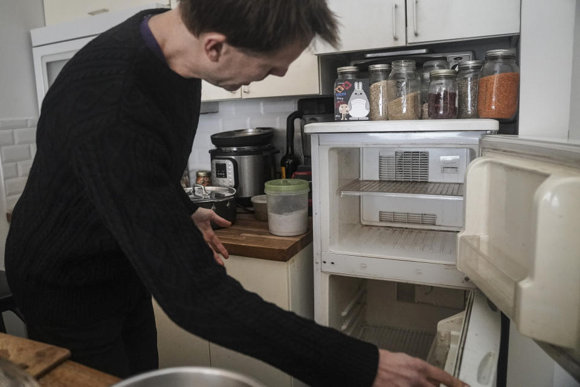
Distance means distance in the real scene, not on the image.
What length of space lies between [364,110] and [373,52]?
0.36 metres

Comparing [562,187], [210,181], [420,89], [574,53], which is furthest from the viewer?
[210,181]

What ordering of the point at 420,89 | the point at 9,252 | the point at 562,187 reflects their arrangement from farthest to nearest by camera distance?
1. the point at 420,89
2. the point at 9,252
3. the point at 562,187

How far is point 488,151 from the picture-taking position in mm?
1112

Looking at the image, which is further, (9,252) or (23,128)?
(23,128)

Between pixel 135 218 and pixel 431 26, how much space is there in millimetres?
1311

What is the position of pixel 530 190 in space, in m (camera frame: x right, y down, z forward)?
(0.41, -0.01, 0.75)

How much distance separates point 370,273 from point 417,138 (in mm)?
499

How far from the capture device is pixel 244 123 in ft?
7.66

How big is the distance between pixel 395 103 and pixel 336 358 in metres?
1.09

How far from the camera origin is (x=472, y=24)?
145 cm

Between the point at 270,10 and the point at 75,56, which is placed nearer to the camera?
the point at 270,10

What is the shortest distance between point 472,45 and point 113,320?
1653mm

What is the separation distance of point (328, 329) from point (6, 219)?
7.39ft

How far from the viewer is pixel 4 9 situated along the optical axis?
2273mm

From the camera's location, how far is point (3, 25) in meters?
2.27

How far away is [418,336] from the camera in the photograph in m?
1.96

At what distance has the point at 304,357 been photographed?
24.4 inches

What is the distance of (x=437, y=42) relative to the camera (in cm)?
151

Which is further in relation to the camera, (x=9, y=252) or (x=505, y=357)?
(x=505, y=357)

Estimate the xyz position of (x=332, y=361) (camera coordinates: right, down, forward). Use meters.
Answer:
(0.06, 0.24, 0.62)

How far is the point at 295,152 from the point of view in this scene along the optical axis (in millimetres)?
2178

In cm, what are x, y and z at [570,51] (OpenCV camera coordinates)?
(84, -43, 130)
